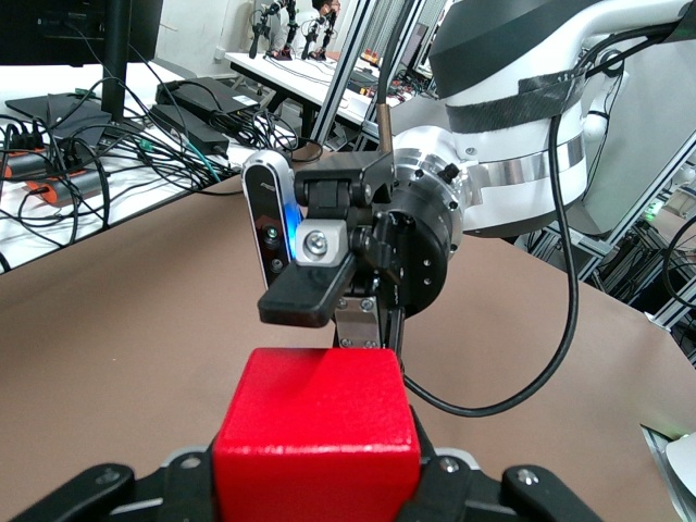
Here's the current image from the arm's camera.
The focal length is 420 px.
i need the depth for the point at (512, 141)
27.9 centimetres
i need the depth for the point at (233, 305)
61.7 centimetres
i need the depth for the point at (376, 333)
21.7 centimetres
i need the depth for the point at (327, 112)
131.3 centimetres
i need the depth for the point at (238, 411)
11.0 centimetres
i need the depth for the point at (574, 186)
29.4 centimetres
